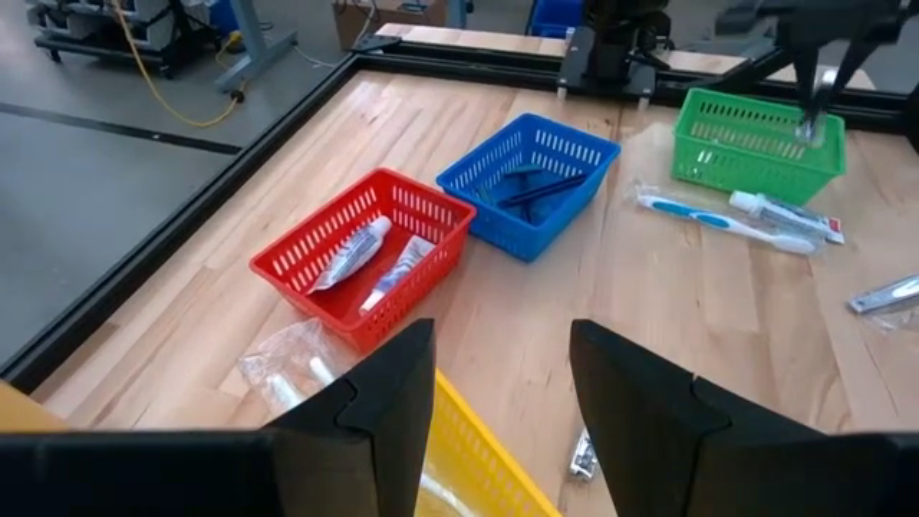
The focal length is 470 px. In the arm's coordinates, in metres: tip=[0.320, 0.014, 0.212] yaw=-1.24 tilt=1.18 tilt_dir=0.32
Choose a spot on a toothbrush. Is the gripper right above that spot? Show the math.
Toothbrush: pixel (790, 243)
Going straight down, the gripper lands: below the picture
Offset right in the picture ≈ 0.286 m
Offset up in the picture ≈ 0.252 m
Picture right, in the arm's axes = (cos(yaw), sin(yaw)) = (cos(-1.24), sin(-1.24)) = (0.325, -0.946)
Picture up, in the arm's axes = (-sin(yaw), cos(yaw)) = (0.946, 0.325)
Move = offset right × picture right + offset up × picture up = 0.286 × (0.325, -0.946) + 0.252 × (0.946, 0.325) = (0.331, -0.189) m
New position = tip + move = (0.320, 0.014) + (0.331, -0.189) = (0.651, -0.175) m
Length of the move = √(0.331² + (-0.189)²) = 0.381 m
Lined up (within 0.02 m)? 0.381 ≥ 0.02, so no
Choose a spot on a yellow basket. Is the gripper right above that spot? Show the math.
Yellow basket: pixel (477, 471)
Going straight down, the gripper lands: below the picture
Offset right in the picture ≈ -0.002 m
Offset up in the picture ≈ 0.046 m
Picture right, in the arm's axes = (cos(yaw), sin(yaw)) = (cos(-1.24), sin(-1.24)) = (0.325, -0.946)
Picture up, in the arm's axes = (-sin(yaw), cos(yaw)) = (0.946, 0.325)
Move = offset right × picture right + offset up × picture up = -0.002 × (0.325, -0.946) + 0.046 × (0.946, 0.325) = (0.043, 0.017) m
New position = tip + move = (0.320, 0.014) + (0.043, 0.017) = (0.363, 0.031) m
Length of the move = √(0.043² + 0.017²) = 0.046 m
Lined up (within 0.02 m)? 0.046 ≥ 0.02, so no
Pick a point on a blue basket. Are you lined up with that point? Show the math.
Blue basket: pixel (537, 142)
Going straight down, the gripper lands: below the picture
Offset right in the picture ≈ 0.069 m
Offset up in the picture ≈ 0.382 m
Picture right, in the arm's axes = (cos(yaw), sin(yaw)) = (cos(-1.24), sin(-1.24)) = (0.325, -0.946)
Picture up, in the arm's axes = (-sin(yaw), cos(yaw)) = (0.946, 0.325)
Move = offset right × picture right + offset up × picture up = 0.069 × (0.325, -0.946) + 0.382 × (0.946, 0.325) = (0.384, 0.059) m
New position = tip + move = (0.320, 0.014) + (0.384, 0.059) = (0.704, 0.073) m
Length of the move = √(0.384² + 0.059²) = 0.389 m
Lined up (within 0.02 m)? 0.389 ≥ 0.02, so no
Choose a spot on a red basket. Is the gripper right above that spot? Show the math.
Red basket: pixel (425, 214)
Going straight down, the gripper lands: below the picture
Offset right in the picture ≈ -0.043 m
Offset up in the picture ≈ 0.269 m
Picture right, in the arm's axes = (cos(yaw), sin(yaw)) = (cos(-1.24), sin(-1.24)) = (0.325, -0.946)
Picture up, in the arm's axes = (-sin(yaw), cos(yaw)) = (0.946, 0.325)
Move = offset right × picture right + offset up × picture up = -0.043 × (0.325, -0.946) + 0.269 × (0.946, 0.325) = (0.240, 0.128) m
New position = tip + move = (0.320, 0.014) + (0.240, 0.128) = (0.560, 0.142) m
Length of the move = √(0.240² + 0.128²) = 0.272 m
Lined up (within 0.02 m)? 0.272 ≥ 0.02, so no
